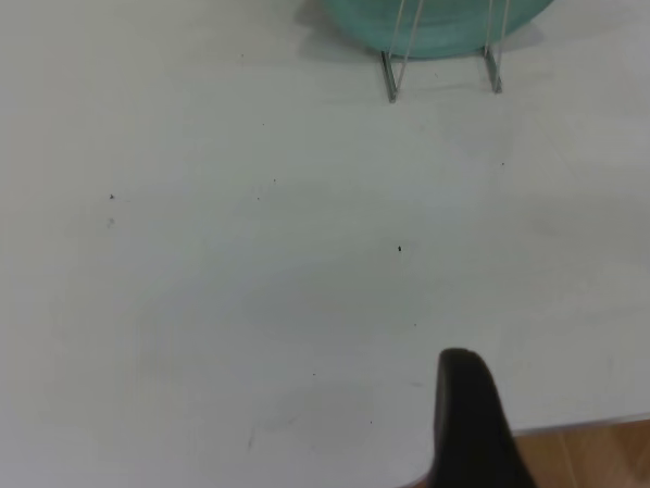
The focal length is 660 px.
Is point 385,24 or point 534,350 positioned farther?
point 385,24

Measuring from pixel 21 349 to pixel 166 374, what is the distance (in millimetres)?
100

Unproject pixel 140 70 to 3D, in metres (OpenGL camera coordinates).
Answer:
(-0.152, 0.144, -0.553)

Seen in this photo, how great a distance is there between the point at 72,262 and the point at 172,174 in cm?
9.6

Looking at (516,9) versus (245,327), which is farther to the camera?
(516,9)

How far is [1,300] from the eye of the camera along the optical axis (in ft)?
1.52

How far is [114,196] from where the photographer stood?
0.50m

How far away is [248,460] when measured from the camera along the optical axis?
40.6 cm

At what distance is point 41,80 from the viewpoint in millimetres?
551

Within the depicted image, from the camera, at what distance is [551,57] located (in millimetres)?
542

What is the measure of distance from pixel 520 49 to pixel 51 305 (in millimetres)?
410

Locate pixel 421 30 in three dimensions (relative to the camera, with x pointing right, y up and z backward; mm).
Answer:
(74, 165, -518)

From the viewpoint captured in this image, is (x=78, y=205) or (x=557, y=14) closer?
(x=78, y=205)

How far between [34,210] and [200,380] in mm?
187

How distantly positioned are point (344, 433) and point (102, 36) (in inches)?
15.36

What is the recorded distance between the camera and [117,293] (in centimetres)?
46.1

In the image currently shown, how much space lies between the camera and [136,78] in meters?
0.55

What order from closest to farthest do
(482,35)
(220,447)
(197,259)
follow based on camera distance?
(220,447) → (197,259) → (482,35)

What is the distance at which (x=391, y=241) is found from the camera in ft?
1.54

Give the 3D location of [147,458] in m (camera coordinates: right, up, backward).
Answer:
(-0.108, -0.131, -0.409)

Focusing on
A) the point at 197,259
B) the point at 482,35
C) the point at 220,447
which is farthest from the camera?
the point at 482,35

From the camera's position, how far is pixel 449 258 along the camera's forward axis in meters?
0.46

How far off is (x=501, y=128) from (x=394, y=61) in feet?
0.34
